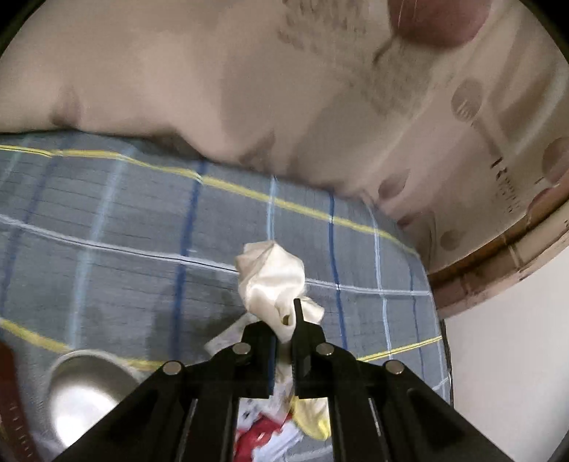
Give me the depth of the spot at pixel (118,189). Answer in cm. 20.0
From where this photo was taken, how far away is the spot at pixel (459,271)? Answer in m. 1.138
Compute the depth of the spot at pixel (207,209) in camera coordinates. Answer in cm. 25.5
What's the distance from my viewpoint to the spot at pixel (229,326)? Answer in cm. 20.4
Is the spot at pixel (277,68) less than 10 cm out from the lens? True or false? false
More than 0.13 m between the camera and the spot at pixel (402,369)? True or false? false
